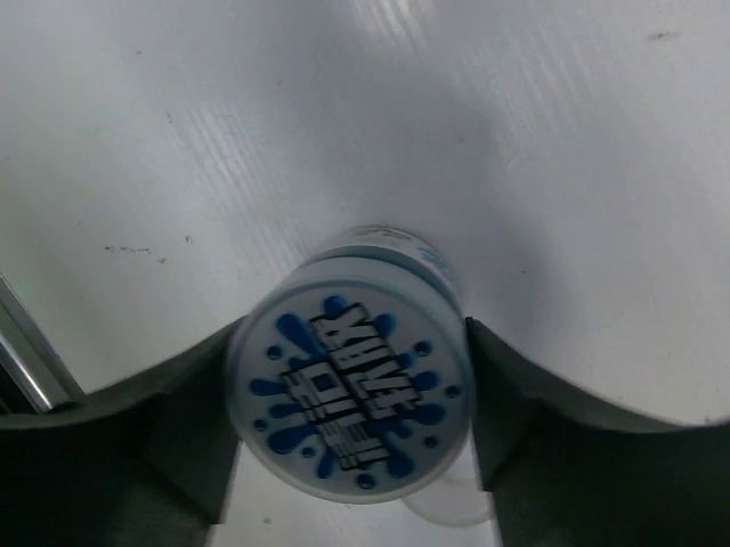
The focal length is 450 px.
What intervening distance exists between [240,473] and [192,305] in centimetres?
8.4

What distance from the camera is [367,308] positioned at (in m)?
0.10

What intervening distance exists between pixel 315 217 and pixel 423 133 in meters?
0.05

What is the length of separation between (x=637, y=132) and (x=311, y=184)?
11.5 centimetres

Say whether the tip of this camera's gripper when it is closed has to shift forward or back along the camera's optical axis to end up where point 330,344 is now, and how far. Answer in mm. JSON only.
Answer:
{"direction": "back", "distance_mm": 42}

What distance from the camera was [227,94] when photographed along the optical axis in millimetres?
163

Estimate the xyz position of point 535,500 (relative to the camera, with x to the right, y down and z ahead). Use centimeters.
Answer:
(2.6, 3.8, 7.3)

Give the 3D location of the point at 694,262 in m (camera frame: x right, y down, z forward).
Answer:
(0.114, -0.003, 0.158)

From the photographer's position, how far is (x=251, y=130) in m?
0.17

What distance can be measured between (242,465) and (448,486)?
3.72 inches

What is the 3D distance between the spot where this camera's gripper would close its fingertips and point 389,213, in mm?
46

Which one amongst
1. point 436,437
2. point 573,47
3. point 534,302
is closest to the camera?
point 436,437

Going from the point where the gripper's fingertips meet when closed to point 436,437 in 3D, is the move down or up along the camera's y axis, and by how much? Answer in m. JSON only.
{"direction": "down", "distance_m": 0.022}

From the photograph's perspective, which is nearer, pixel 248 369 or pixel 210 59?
pixel 248 369

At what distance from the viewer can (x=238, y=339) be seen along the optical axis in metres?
0.11

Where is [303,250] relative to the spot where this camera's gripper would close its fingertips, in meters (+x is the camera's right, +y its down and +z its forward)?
(-0.022, -0.027, 0.026)

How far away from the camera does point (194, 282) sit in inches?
7.28

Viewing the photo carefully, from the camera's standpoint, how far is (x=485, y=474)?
0.10 m

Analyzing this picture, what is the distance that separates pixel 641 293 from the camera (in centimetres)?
16.3

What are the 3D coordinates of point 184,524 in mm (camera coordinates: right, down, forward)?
(-38, 51, 89)

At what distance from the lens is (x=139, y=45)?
0.533ft

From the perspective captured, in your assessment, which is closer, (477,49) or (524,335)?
(477,49)

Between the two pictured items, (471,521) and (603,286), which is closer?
(603,286)

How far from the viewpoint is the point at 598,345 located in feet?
0.56

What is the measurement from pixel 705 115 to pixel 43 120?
242mm

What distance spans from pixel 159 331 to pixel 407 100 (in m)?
0.14

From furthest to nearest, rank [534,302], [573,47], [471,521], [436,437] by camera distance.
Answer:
[471,521] → [534,302] → [573,47] → [436,437]
